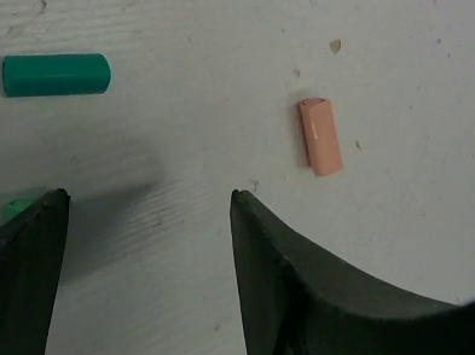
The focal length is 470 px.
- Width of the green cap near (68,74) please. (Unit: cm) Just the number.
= 1.2
